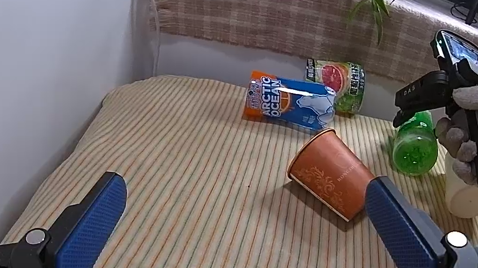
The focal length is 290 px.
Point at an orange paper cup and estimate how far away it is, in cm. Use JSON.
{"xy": [331, 176], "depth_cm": 26.0}
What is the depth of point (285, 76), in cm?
50.7
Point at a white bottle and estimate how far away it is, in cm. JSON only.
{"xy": [466, 192], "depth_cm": 25.2}
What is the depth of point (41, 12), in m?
0.262
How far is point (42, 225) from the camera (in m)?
0.200
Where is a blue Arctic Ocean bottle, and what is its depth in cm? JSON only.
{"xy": [289, 104], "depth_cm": 38.3}
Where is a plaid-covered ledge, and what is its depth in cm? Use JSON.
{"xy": [266, 5], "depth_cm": 45.1}
